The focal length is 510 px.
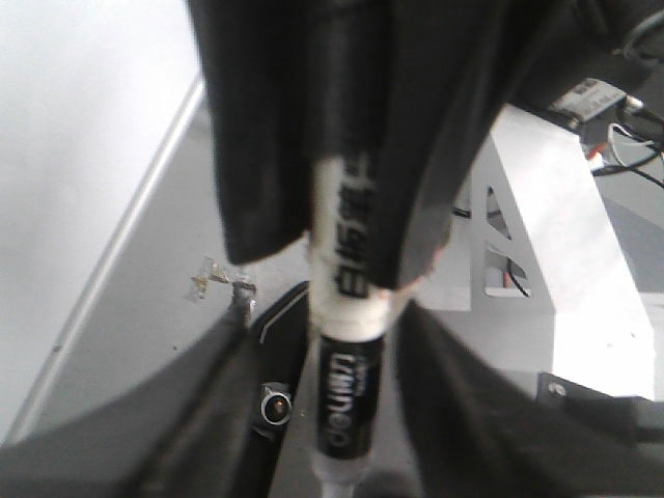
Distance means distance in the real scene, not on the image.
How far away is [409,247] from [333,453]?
0.171 ft

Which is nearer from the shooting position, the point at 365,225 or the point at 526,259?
the point at 365,225

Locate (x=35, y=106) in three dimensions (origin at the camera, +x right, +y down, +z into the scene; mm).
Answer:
(-175, -70, 302)

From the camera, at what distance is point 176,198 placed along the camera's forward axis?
3.701 feet

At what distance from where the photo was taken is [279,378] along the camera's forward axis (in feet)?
3.163

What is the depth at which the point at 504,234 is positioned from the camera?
51.5 centimetres

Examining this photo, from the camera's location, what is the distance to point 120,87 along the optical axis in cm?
35.9

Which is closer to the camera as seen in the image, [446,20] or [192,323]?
[446,20]

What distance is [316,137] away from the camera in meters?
0.079

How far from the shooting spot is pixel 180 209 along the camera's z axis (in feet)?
3.681

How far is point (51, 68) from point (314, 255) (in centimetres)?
28.5

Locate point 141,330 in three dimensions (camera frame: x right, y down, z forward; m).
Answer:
(-0.376, 0.205, 1.005)

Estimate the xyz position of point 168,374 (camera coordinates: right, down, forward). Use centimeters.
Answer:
(-2.9, 2.6, 8.9)

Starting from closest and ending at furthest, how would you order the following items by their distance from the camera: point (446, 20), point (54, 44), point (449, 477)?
point (446, 20)
point (449, 477)
point (54, 44)

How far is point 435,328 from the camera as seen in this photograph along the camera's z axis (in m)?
0.112

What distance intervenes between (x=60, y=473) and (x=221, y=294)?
1.054m

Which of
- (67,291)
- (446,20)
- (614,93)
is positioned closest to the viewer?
(446,20)

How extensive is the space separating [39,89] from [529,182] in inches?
15.60

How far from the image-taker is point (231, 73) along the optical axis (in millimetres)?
77

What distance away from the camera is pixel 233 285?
1.104 m

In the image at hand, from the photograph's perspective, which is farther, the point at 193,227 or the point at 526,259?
the point at 193,227

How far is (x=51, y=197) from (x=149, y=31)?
0.450 feet
